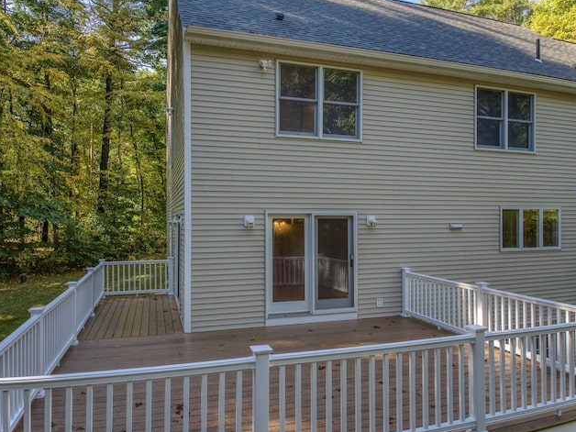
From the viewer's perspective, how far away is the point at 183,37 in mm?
5830

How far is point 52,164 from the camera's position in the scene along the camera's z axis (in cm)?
1322

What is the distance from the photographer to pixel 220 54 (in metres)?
6.20

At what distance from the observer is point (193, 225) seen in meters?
6.07

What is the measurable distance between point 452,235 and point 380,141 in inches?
94.6

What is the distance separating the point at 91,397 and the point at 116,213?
14.2m

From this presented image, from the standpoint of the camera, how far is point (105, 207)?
15.4m

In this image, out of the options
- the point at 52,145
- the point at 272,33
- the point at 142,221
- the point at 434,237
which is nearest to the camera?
the point at 272,33

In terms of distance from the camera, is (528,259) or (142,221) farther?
(142,221)

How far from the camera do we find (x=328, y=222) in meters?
6.84

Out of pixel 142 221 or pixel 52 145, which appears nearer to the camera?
pixel 52 145

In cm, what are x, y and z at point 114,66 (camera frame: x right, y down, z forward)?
(-709, -610, 1567)

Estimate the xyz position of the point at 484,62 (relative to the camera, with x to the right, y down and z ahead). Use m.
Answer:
(3.95, -3.07, 7.67)

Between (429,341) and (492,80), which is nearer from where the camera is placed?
(429,341)

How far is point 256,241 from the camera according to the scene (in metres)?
6.40

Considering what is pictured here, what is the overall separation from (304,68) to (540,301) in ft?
16.5

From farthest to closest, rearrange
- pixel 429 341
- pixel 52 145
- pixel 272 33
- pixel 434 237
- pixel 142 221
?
1. pixel 142 221
2. pixel 52 145
3. pixel 434 237
4. pixel 272 33
5. pixel 429 341

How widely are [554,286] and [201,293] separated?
7575 mm

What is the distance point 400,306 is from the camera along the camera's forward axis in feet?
23.8

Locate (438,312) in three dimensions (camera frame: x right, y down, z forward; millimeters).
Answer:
(2508, 1601, 6362)

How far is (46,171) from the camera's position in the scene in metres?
12.5

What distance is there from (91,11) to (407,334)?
16.6m

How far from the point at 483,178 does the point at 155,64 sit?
15.6 meters
